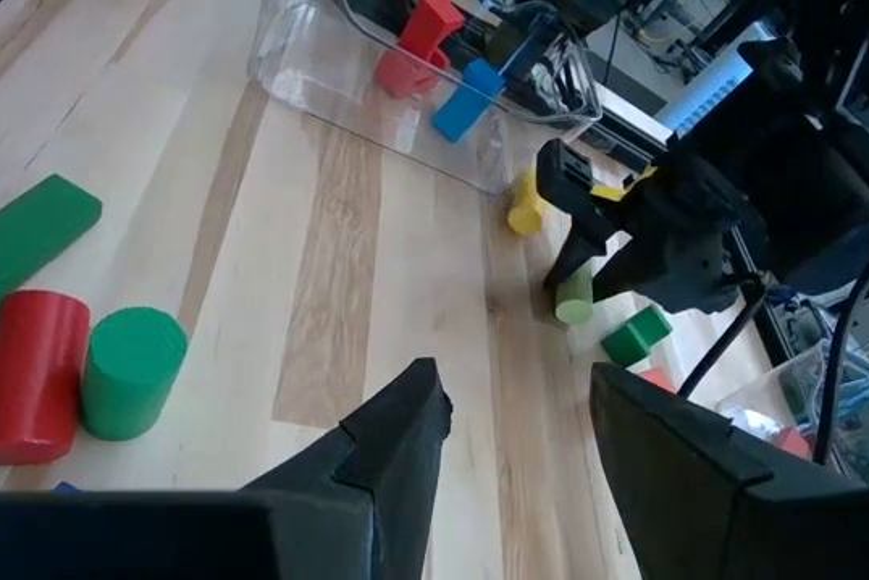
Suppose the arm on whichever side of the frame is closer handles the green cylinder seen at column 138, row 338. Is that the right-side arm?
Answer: no
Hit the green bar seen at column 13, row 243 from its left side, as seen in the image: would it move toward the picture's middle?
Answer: yes
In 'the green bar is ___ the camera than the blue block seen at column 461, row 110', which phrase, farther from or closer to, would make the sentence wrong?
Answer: farther from
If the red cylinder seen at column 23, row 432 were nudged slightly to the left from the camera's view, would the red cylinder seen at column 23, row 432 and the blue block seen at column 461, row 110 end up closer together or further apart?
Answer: further apart
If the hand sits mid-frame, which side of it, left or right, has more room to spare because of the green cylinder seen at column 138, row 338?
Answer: right
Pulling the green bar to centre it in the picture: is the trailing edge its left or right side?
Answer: left
